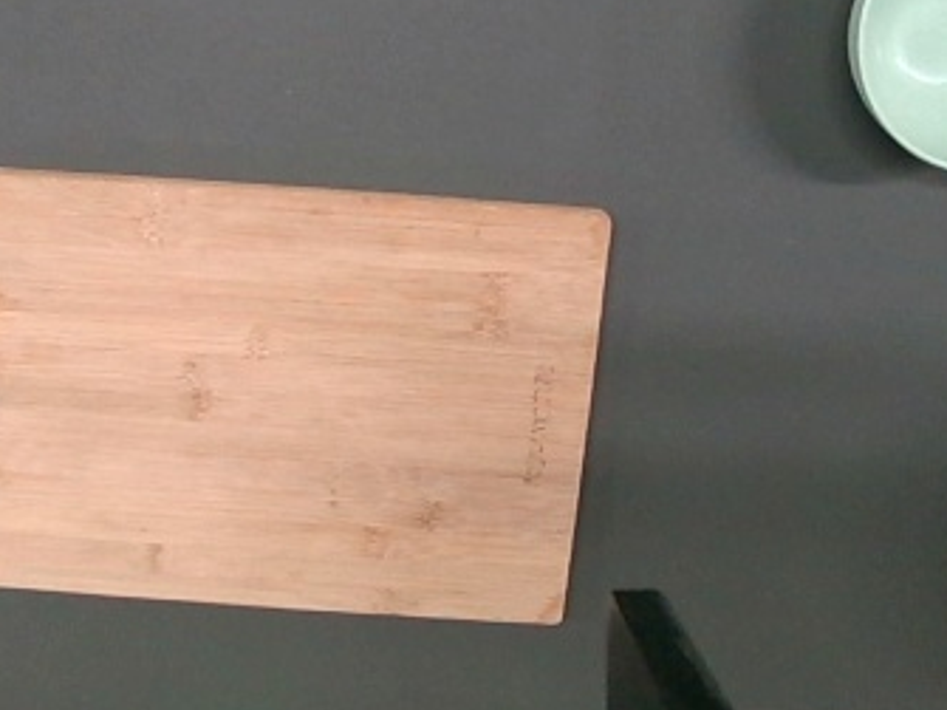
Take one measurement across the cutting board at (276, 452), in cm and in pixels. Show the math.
Real size ~ 24.0 cm
Edge pixels: (266, 604), (295, 189)
Size in the image = sqrt((295 - 266)**2 + (604 - 189)**2) = 416 px
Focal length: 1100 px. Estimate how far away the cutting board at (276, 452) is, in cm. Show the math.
Distance = focal length * real size / size in the image = 1100 * 24.0 / 416 = 63.5 cm
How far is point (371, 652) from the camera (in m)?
0.64
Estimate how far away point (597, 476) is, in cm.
61.7
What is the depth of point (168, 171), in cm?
58.3
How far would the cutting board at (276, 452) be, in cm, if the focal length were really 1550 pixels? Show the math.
Distance = focal length * real size / size in the image = 1550 * 24.0 / 416 = 89.4 cm
